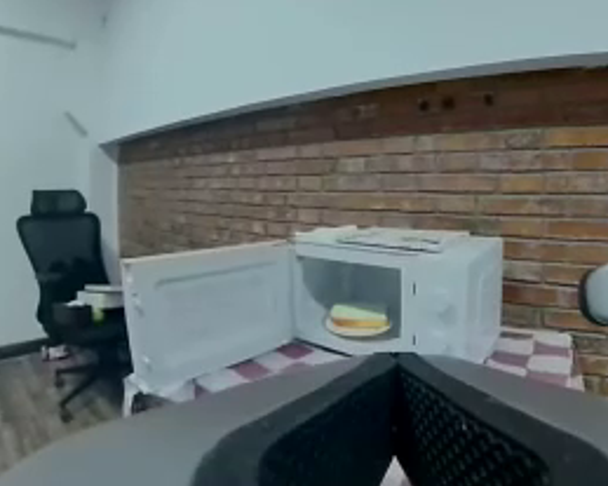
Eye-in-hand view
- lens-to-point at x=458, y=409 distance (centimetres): 8.0
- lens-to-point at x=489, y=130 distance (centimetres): 81.8
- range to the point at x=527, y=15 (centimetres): 58.3
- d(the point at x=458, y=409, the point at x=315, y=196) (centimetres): 120.0
